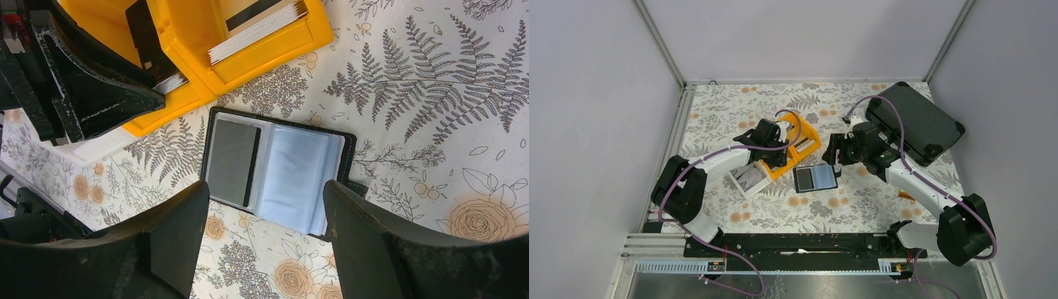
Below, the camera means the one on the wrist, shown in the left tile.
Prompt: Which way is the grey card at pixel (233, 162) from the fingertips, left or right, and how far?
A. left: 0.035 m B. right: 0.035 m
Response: A

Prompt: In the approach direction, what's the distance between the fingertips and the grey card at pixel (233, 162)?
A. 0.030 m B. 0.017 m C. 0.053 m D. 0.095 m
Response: D

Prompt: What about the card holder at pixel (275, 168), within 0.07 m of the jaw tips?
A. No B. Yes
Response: A

